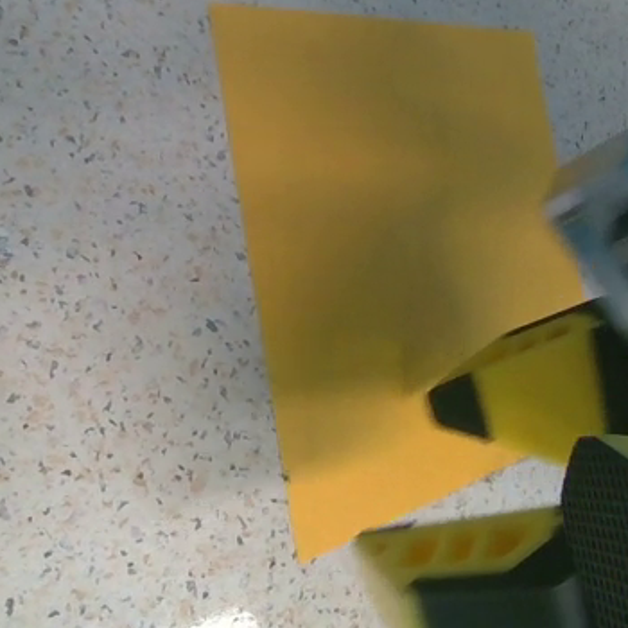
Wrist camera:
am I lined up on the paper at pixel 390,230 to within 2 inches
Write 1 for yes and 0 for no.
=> 0
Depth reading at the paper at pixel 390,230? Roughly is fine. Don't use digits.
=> Eleven inches
